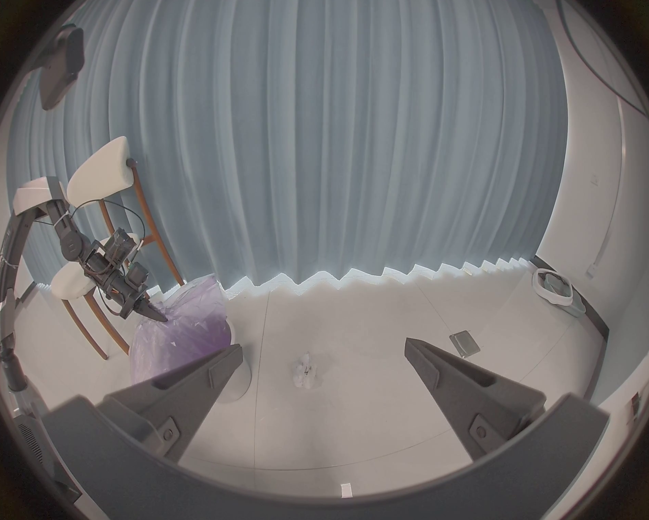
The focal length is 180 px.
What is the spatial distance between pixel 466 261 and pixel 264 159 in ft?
4.160

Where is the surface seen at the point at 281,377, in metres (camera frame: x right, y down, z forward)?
(-0.145, 0.393, 0.517)

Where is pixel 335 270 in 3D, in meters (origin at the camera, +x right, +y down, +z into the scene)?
(0.056, 0.051, 0.898)

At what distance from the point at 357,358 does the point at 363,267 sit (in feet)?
1.574

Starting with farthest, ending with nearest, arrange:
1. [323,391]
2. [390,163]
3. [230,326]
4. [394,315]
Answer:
1. [394,315]
2. [390,163]
3. [323,391]
4. [230,326]

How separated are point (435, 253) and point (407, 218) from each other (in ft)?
0.999

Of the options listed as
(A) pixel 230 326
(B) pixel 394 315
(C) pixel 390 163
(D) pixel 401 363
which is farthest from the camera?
(B) pixel 394 315

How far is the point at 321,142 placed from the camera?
594mm

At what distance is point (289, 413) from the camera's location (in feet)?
1.376

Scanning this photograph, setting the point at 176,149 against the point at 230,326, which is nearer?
the point at 230,326

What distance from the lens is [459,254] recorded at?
92.0 centimetres

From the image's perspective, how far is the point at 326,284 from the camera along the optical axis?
91.4 centimetres

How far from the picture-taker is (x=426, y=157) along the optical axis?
0.626 m

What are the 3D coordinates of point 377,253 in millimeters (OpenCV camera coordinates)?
(266, -35, 866)

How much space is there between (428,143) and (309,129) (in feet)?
1.609

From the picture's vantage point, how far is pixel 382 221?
0.770 meters

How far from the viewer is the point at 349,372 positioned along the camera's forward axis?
53.3 centimetres

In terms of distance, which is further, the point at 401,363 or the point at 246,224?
the point at 246,224

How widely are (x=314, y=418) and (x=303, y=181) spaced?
0.798 metres

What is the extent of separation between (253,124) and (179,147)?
34.2 cm

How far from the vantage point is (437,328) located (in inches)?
25.86

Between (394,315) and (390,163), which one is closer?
(390,163)

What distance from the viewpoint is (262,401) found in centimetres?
44.3
